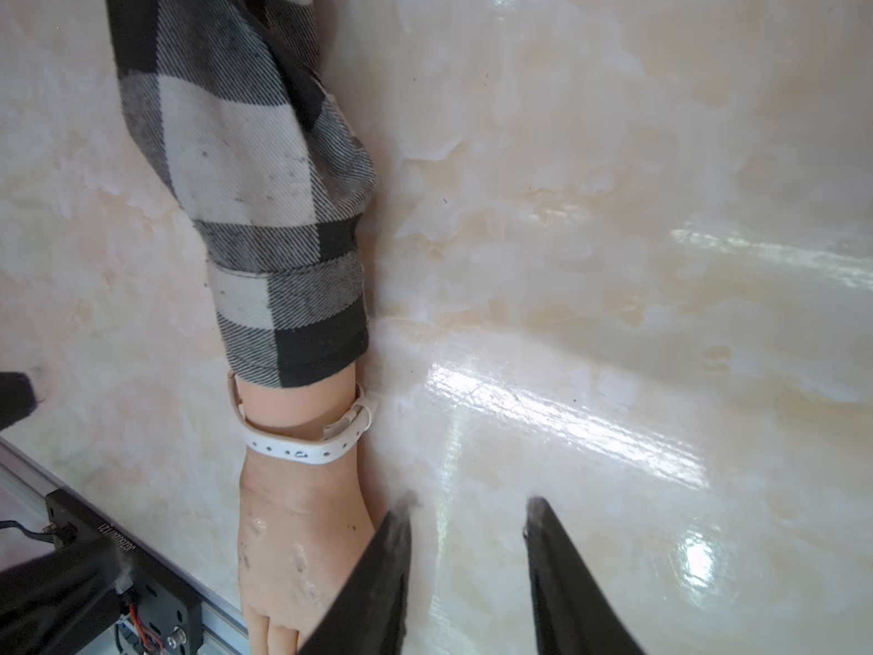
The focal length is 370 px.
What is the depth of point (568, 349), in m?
0.137
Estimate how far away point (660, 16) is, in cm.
10.8
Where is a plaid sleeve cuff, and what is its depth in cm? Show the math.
Position in the image: (248, 143)
Edges: (175, 197), (351, 131)
Size in the image = √((351 − 175)² + (197 − 131)²) = 188 px
Real size ≈ 5.6 cm
Distance from the camera = focal length × real size / size in the image = 370 × 5.6 / 188 = 11.0 cm
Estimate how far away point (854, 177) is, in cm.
9.9
